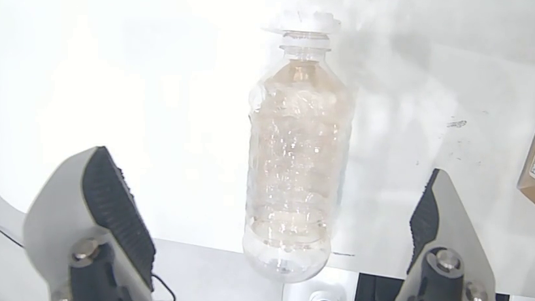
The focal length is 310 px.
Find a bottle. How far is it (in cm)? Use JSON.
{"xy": [302, 109], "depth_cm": 18.1}
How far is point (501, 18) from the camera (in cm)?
19.6
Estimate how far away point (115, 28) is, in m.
0.237
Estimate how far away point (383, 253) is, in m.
0.275
